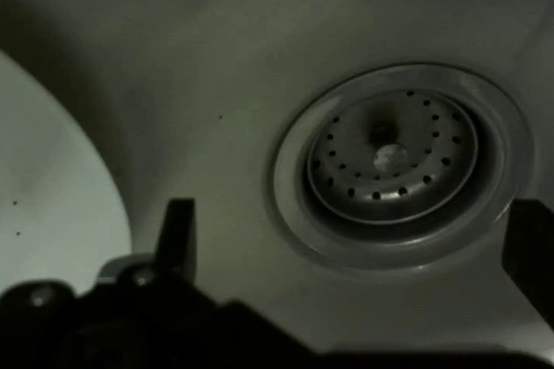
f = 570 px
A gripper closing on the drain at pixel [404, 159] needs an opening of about 11.0 cm.
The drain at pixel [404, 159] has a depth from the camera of 25.9 cm.
